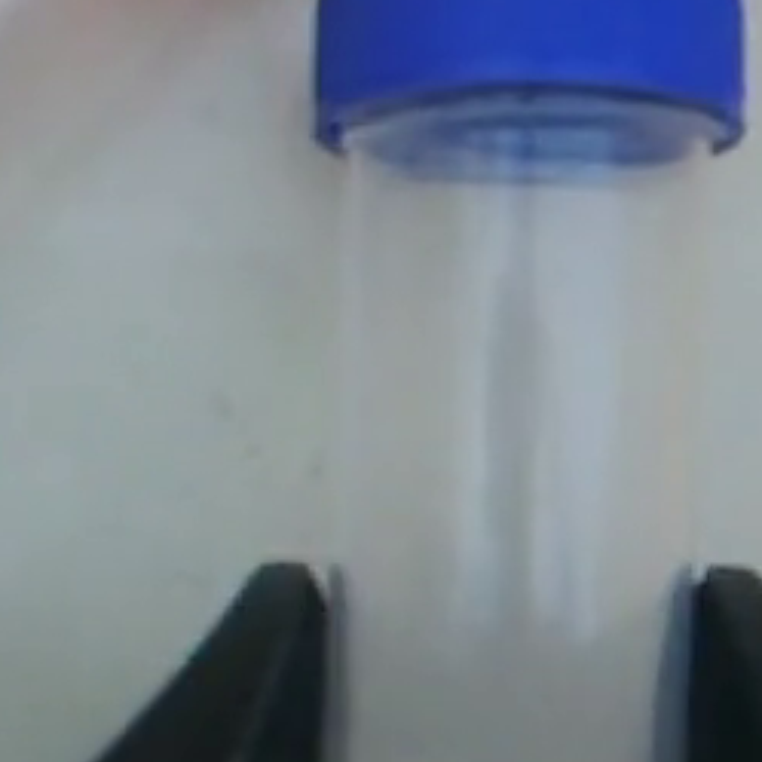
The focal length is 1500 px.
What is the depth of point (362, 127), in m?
0.103
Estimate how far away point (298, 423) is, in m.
0.136
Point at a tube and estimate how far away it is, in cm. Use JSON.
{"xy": [527, 68], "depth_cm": 9.4}
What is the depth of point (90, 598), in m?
0.131
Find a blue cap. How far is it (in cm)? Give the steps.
Location: (561, 4)
Opposite edges: (319, 31), (741, 28)
Apparent span = √((741 - 319)² + (31 - 28)²) = 422 px
Actual span ≈ 2.9 cm
Depth = focal length · actual span / apparent span = 1500 · 2.9 / 422 = 10.3 cm
